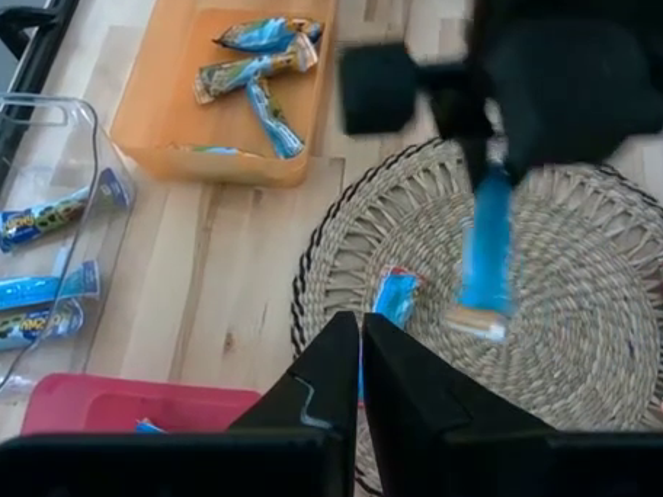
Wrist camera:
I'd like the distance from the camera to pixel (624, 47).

I'd estimate 182 millimetres.

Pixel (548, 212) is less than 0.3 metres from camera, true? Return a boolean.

false

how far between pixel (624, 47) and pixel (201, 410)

Looks like 378 millimetres.

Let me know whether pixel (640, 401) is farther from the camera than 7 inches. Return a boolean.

true

